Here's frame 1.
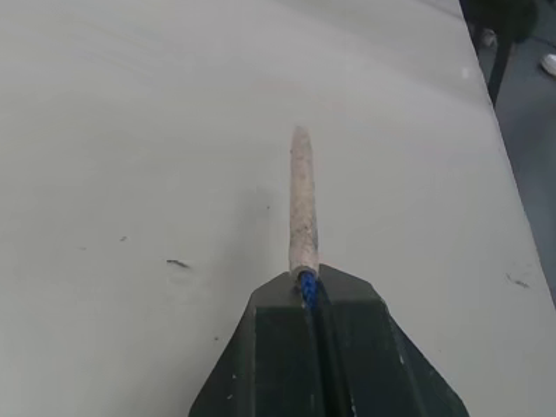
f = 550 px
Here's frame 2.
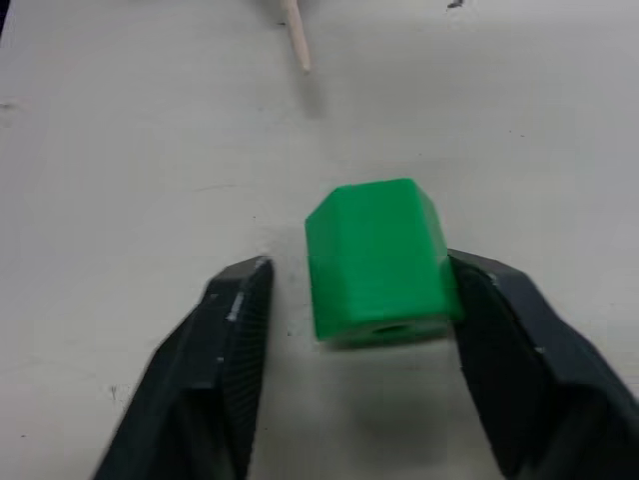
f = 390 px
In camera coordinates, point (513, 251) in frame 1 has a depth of 0.167 m.
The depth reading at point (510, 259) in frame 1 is 0.164 m.
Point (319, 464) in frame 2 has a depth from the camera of 0.086 m.
